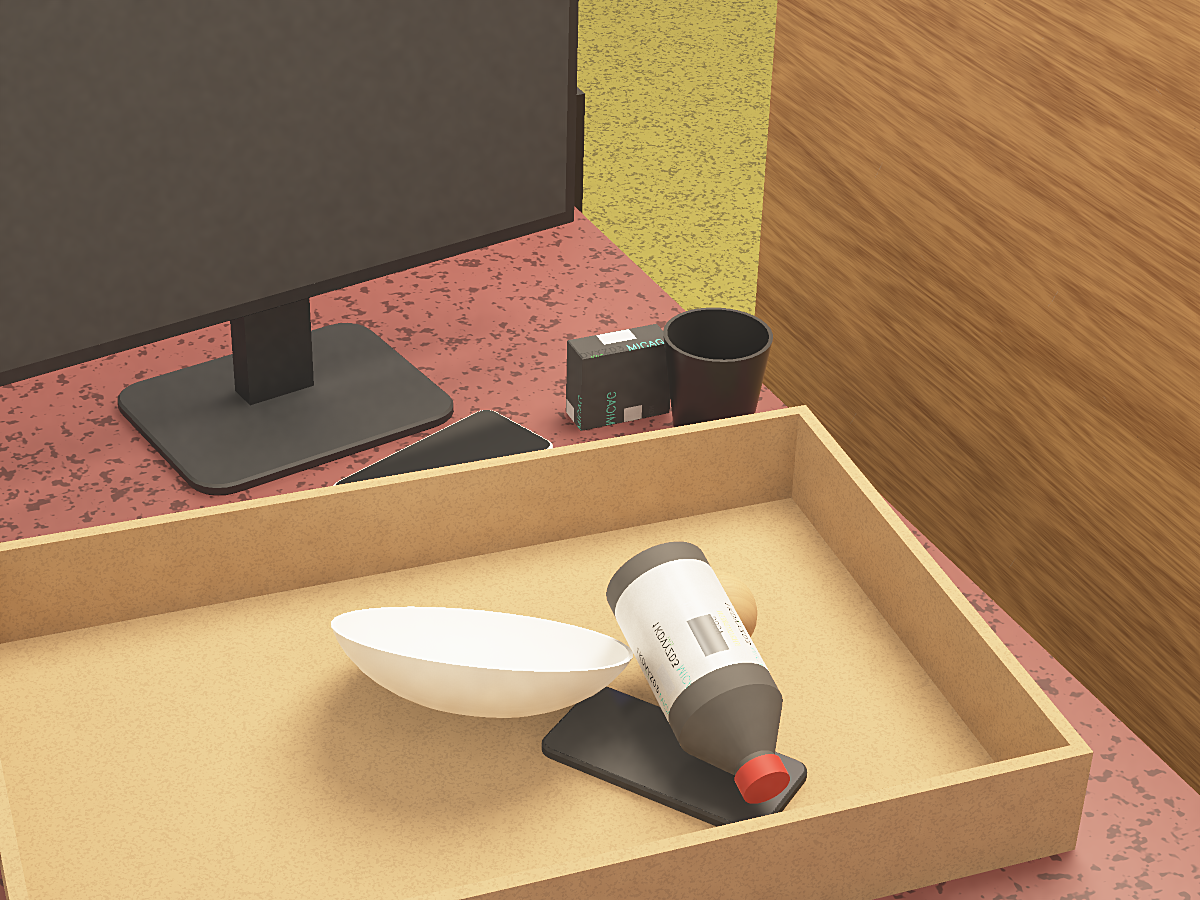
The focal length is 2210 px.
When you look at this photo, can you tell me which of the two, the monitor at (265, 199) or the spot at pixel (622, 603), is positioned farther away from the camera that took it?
the monitor at (265, 199)

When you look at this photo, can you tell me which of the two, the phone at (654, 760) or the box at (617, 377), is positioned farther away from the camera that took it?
the box

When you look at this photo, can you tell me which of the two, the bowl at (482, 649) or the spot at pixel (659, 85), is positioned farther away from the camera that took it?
the spot at pixel (659, 85)

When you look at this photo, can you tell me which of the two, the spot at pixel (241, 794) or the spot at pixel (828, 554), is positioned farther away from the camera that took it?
the spot at pixel (828, 554)

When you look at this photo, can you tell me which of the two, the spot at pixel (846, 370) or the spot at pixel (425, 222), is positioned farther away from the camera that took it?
the spot at pixel (846, 370)

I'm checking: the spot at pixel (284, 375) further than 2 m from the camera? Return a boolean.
false

